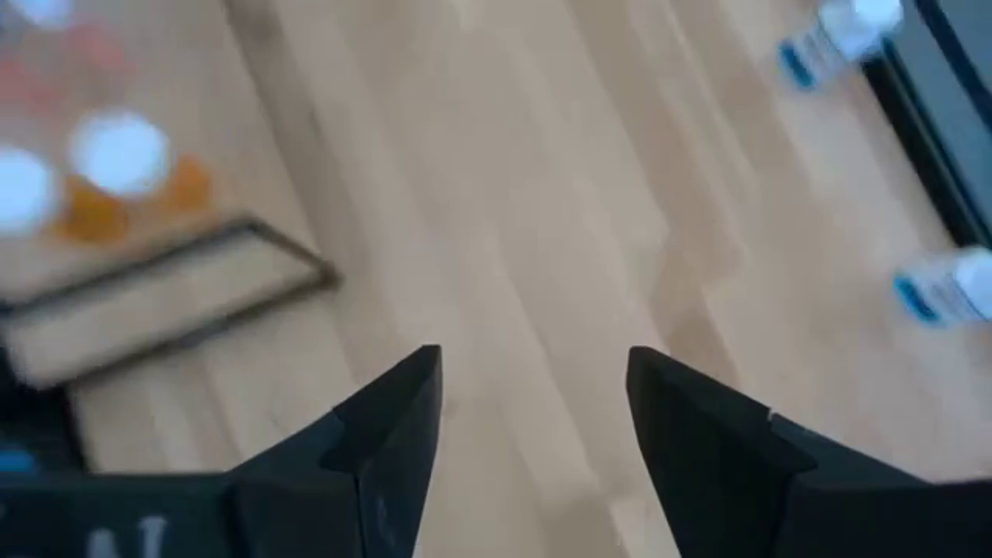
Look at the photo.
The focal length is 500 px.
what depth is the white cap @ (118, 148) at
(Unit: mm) 280 mm or so.
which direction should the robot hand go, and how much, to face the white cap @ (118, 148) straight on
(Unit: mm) Move 226 mm left and 23 mm up.
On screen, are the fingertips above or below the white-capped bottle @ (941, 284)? The fingertips appear below the white-capped bottle @ (941, 284) in the photo.
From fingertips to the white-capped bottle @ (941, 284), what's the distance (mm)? Something like 448 mm.
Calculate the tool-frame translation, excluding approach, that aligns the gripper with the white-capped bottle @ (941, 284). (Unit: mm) It's 345 mm right and 93 mm down in the gripper's frame.
